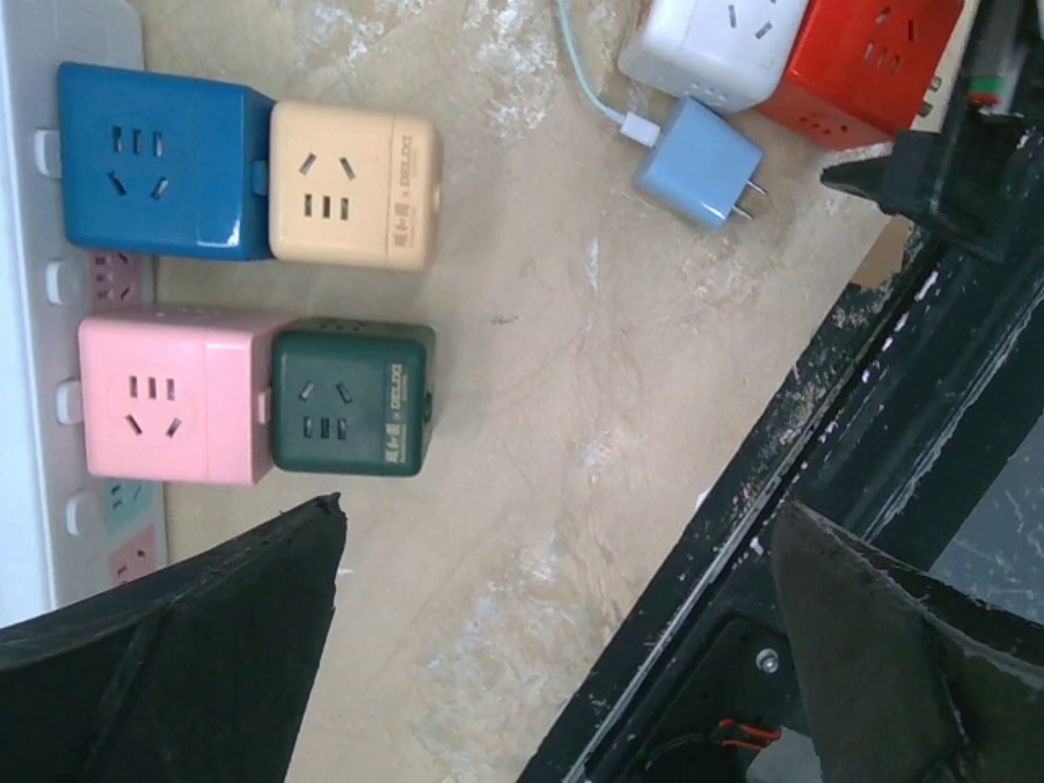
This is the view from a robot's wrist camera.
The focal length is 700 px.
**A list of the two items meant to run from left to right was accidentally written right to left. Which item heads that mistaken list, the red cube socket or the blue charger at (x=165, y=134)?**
the red cube socket

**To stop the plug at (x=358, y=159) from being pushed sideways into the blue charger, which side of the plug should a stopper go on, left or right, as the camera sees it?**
left

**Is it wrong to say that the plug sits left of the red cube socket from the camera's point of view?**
no

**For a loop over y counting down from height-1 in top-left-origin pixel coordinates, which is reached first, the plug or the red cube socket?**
the plug

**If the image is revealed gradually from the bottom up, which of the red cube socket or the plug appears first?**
the plug

